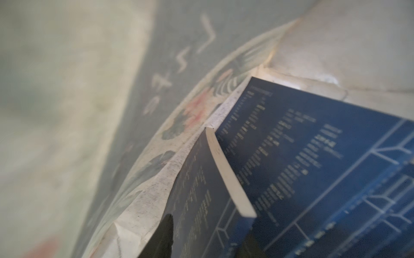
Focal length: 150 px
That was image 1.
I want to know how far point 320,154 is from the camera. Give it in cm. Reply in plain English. The depth is 9.1 cm.
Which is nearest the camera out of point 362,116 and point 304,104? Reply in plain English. The nearer one is point 362,116.
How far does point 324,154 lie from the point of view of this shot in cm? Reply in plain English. Depth: 9.0 cm.
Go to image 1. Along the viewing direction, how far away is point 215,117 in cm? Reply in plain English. It's about 17.7 cm away.
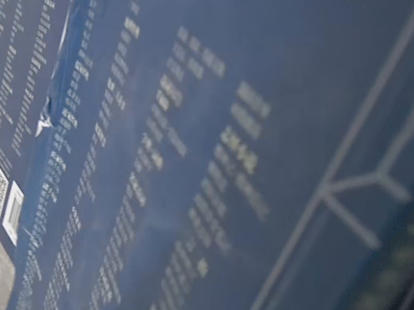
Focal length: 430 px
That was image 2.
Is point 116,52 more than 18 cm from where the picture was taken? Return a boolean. false
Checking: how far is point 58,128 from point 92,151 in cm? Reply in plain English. Estimated: 3.5 cm.
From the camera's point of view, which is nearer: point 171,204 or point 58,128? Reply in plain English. That's point 171,204.
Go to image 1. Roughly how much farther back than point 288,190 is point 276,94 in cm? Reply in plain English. Point 276,94 is 2.9 cm farther back.
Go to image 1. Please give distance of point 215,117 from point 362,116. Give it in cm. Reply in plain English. It's about 12.1 cm.
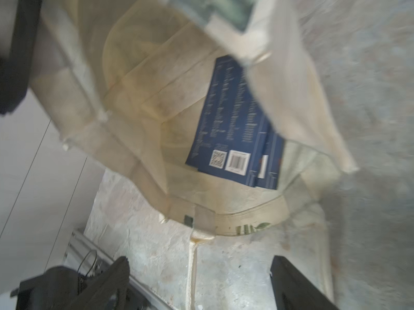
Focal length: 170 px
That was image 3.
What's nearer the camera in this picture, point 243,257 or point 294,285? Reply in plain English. Point 294,285 sits closer.
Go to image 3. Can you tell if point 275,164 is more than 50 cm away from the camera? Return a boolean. false
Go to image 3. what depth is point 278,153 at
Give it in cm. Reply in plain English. 22.9 cm from the camera.
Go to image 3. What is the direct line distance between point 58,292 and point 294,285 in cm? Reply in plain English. That's roughly 34.7 cm.
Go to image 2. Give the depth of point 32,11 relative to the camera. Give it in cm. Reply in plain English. Point 32,11 sits about 22.5 cm away.
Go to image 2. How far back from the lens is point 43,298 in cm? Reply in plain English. I'd say 16.1 cm.
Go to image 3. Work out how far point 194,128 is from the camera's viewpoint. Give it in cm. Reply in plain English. Approximately 29.9 cm.
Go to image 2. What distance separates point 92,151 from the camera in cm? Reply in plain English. The camera is 13.1 cm from point 92,151.
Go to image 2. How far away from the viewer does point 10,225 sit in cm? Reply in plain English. Looks like 23.5 cm.
